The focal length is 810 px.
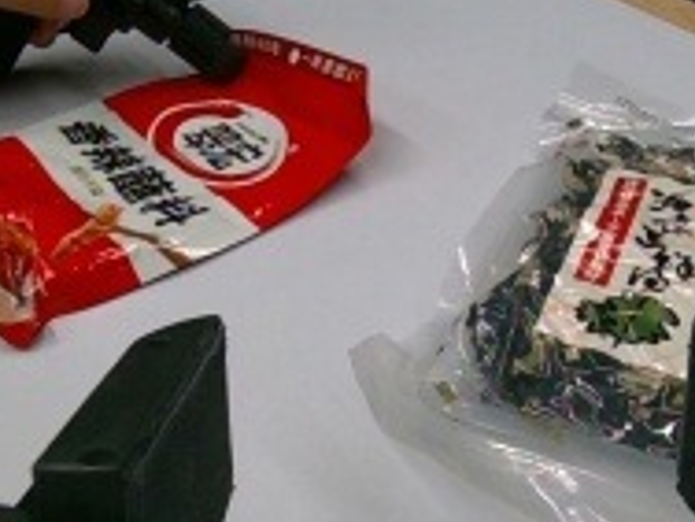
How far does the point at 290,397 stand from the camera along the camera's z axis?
0.291m

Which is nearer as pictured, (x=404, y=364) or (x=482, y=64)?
(x=404, y=364)

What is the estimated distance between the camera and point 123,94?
0.465 meters

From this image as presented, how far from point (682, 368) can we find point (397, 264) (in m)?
0.125

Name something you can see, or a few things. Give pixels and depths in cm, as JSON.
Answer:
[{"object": "red bag", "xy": [123, 186], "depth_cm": 38.7}]

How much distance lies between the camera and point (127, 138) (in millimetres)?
423

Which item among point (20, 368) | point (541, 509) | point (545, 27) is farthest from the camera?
point (545, 27)

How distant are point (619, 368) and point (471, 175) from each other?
0.150m

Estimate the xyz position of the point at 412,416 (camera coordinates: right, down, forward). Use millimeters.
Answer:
(22, 53, 270)

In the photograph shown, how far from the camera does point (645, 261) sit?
1.015 ft

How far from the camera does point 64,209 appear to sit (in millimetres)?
364

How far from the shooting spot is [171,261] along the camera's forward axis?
0.351 metres

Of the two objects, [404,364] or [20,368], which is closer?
[404,364]

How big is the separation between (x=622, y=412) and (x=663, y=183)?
133 mm

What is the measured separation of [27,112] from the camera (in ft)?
1.516

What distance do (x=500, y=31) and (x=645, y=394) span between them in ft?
1.023

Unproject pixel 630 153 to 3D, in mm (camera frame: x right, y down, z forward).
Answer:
(132, -50, 373)

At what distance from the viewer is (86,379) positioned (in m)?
0.305
